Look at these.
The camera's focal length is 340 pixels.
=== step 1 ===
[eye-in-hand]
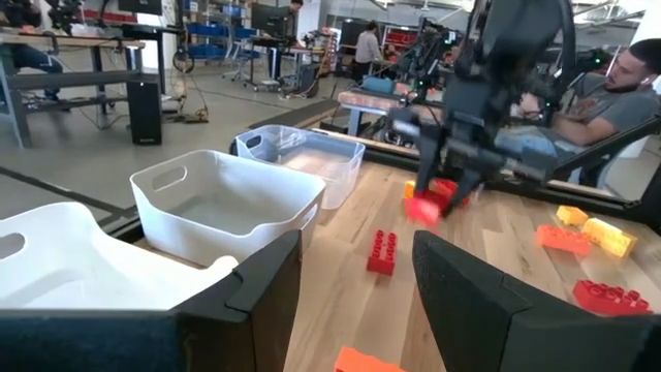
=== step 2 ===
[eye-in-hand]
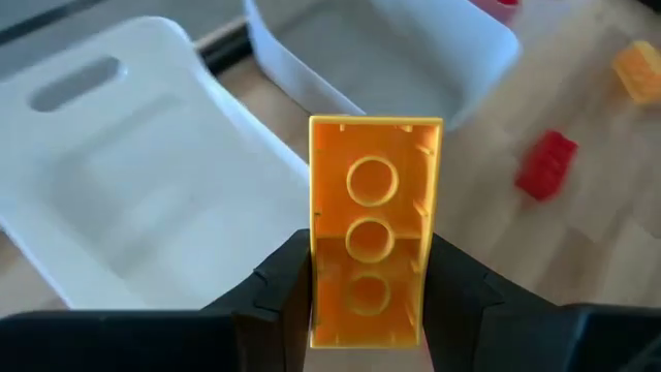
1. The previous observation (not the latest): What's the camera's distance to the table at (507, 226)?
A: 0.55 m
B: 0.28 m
A: 0.55 m
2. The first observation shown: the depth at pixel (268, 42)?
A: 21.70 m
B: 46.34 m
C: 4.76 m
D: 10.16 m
C: 4.76 m
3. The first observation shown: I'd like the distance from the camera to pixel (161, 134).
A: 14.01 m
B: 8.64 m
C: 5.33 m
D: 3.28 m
D: 3.28 m
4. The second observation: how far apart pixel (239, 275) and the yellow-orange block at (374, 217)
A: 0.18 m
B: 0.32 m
A: 0.18 m
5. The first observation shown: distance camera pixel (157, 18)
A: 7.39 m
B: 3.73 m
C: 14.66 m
B: 3.73 m
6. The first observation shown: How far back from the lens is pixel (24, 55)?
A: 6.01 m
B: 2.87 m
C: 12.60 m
B: 2.87 m
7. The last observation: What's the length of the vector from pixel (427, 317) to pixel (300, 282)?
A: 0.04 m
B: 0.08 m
A: 0.04 m
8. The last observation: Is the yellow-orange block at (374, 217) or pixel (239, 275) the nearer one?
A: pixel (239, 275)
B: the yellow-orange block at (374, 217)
B: the yellow-orange block at (374, 217)
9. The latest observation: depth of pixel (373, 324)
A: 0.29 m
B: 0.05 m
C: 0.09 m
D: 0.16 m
C: 0.09 m
